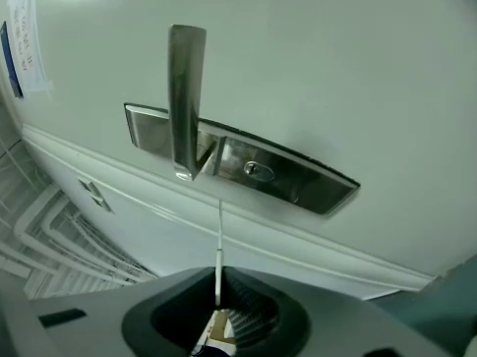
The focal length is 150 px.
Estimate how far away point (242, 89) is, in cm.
12.7
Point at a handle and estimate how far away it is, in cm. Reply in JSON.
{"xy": [184, 96], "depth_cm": 9.0}
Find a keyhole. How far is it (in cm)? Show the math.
Pixel: (252, 170)
Edges: (244, 164), (273, 178)
Span in pixels = √((273 - 244)² + (178 - 164)²) = 32 px
Physical span ≈ 3.9 cm
Distance from the camera = focal length × physical span / span in pixels = 150 × 3.9 / 32 = 18.3 cm
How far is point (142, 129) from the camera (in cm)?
18.6
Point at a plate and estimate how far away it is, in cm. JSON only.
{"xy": [289, 172], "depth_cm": 16.4}
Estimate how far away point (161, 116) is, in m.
0.163
